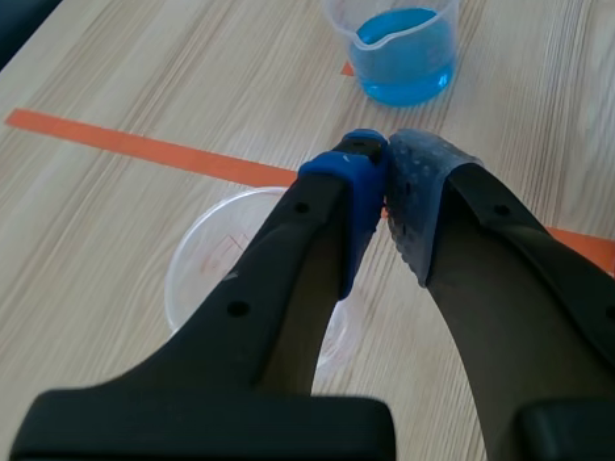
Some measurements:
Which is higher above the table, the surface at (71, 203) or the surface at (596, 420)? The surface at (596, 420)
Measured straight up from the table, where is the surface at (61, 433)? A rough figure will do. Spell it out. Two hundred sixty-seven millimetres
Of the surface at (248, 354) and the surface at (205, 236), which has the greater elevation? The surface at (248, 354)
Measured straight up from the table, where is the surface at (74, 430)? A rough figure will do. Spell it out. Two hundred sixty-seven millimetres
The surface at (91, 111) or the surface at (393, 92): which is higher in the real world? The surface at (393, 92)
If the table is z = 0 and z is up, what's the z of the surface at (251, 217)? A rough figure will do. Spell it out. Seventy millimetres
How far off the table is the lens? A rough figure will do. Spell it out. Three hundred three millimetres
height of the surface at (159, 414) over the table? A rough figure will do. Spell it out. Two hundred sixty-five millimetres
